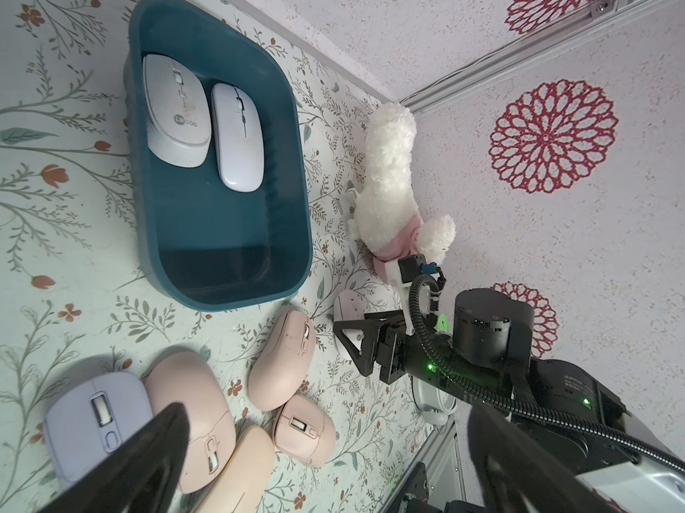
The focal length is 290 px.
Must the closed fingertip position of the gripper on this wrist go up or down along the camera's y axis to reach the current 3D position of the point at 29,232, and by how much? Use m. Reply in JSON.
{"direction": "up", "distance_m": 0.066}

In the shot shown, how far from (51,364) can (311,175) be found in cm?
32.8

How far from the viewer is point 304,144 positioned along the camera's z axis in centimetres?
41.3

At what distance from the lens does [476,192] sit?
2.268 ft

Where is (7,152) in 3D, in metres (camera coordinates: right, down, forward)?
(-0.230, -0.067, 0.187)

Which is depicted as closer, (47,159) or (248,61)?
(47,159)

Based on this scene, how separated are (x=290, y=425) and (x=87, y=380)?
0.20m

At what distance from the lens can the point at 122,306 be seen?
0.23 m

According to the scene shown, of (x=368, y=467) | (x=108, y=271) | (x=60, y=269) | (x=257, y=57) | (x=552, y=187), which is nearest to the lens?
(x=60, y=269)

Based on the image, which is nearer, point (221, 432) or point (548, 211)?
point (221, 432)

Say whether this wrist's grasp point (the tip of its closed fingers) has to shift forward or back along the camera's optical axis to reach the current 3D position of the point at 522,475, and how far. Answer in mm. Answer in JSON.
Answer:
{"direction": "back", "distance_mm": 23}

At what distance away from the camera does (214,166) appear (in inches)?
11.86

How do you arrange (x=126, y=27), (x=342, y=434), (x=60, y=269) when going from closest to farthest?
(x=60, y=269)
(x=126, y=27)
(x=342, y=434)

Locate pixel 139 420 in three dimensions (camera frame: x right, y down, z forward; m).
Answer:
(-0.150, 0.113, 0.206)

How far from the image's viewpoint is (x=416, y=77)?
64.7 centimetres

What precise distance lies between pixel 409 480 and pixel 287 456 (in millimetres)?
301

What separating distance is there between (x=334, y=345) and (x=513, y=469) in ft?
1.17

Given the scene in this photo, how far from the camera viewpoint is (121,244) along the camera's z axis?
0.23 meters

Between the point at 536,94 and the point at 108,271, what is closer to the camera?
the point at 108,271

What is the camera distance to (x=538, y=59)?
590 millimetres

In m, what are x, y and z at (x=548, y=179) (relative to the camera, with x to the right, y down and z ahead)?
(0.421, -0.149, 0.602)

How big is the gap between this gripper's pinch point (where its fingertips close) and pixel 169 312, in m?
0.22

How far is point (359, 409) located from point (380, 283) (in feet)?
0.65

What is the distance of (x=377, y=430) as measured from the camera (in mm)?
481

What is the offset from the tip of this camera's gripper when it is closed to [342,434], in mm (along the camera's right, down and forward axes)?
(2, 192, 321)

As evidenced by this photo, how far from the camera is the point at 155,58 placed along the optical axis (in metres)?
0.25

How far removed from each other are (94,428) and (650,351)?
78.7cm
